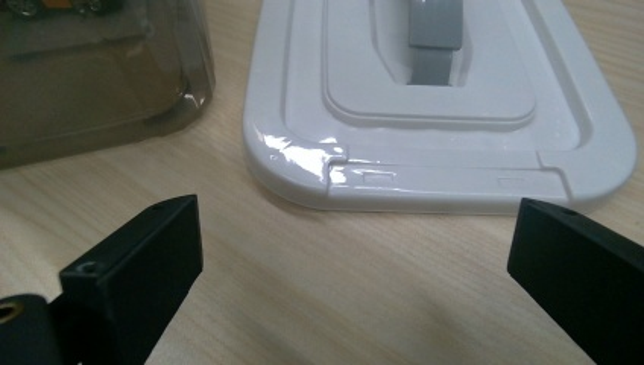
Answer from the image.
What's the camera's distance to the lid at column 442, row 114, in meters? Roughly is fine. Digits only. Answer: 0.14
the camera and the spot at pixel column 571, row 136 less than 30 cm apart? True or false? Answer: true
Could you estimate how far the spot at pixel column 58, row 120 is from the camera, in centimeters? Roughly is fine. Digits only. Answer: 15
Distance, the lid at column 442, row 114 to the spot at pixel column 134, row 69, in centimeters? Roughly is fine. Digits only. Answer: 16
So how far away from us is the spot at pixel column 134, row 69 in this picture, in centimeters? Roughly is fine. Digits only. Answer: 17
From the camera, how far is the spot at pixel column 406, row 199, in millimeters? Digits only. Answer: 126
